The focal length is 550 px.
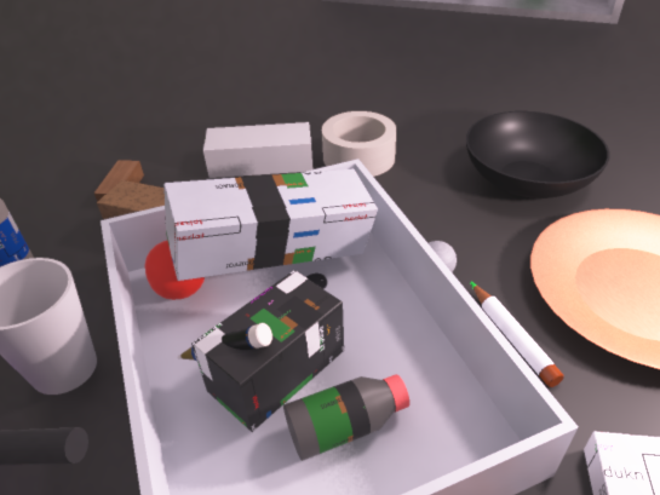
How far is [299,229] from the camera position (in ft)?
1.807

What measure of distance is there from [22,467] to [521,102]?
34.09 inches

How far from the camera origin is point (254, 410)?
466 mm

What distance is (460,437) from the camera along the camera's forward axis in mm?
465

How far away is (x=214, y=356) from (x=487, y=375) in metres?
0.240

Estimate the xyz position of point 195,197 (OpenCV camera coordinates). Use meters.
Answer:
(-0.127, -0.047, 0.531)

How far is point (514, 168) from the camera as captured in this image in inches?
30.45

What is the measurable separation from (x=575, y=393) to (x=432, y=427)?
142 mm

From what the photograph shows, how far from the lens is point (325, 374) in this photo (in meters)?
0.522

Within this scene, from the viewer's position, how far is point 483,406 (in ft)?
1.599

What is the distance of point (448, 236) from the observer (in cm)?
67.3

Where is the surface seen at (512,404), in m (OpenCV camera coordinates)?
(0.156, 0.134, 0.456)

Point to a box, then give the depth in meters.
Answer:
(265,220), 0.527 meters

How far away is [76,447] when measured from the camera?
1.162 feet
